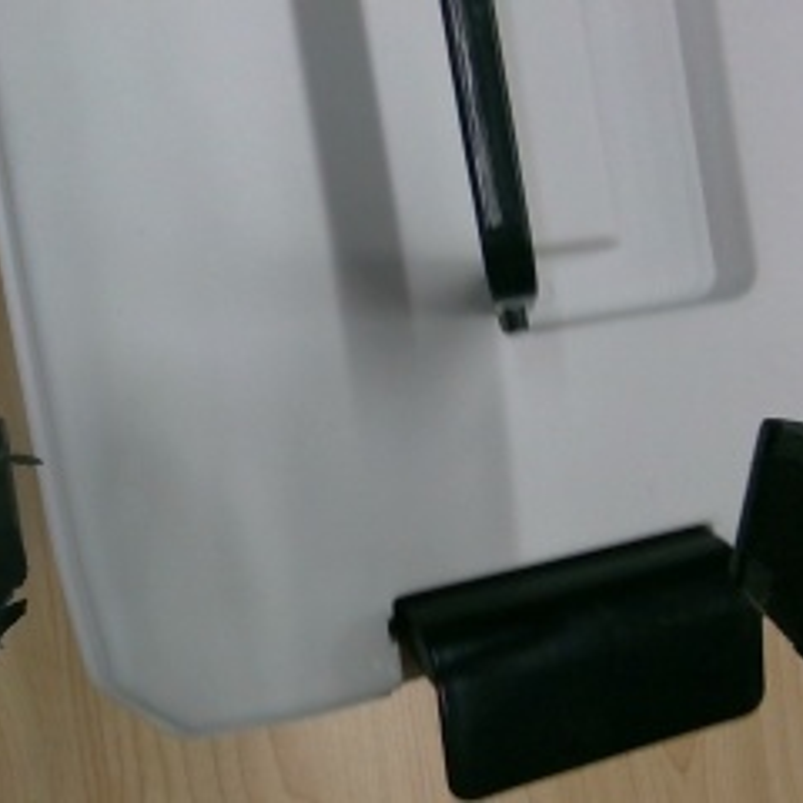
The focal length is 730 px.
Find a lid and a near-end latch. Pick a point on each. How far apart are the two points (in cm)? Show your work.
Lid: at (229, 336), depth ≈ 12.7 cm
Near-end latch: at (580, 667), depth ≈ 13.0 cm
Gap in the image plane ≈ 8.6 cm
Depth gap = 13.0 - 12.7 = 0.3 cm
Straight-line distance = √(gap in the image plane² + depth gap²) = √(8.6² + 0.3²) = 8.6 cm
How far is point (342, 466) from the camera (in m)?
0.13
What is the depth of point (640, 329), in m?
0.14
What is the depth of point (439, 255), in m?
0.14
